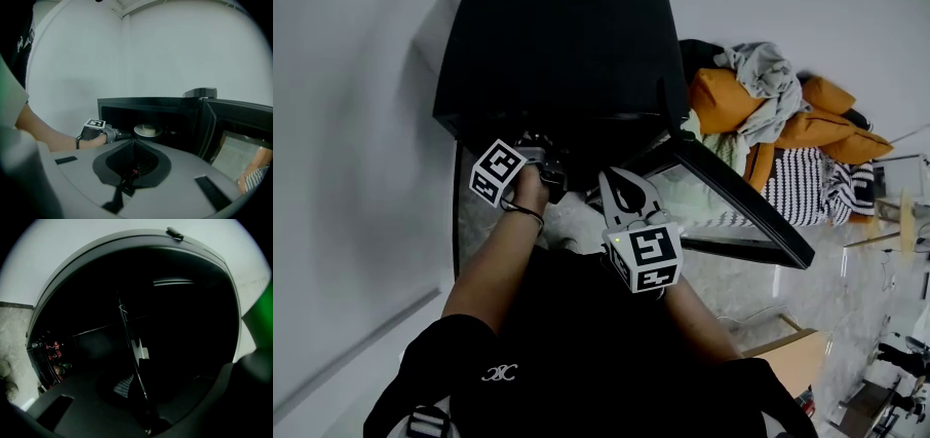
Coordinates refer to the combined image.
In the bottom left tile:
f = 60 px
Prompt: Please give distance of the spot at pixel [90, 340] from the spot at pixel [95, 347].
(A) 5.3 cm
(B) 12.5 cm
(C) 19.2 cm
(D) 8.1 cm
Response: A

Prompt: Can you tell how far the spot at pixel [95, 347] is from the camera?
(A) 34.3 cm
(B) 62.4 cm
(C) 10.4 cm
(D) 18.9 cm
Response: A

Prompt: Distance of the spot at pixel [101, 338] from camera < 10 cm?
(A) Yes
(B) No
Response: B

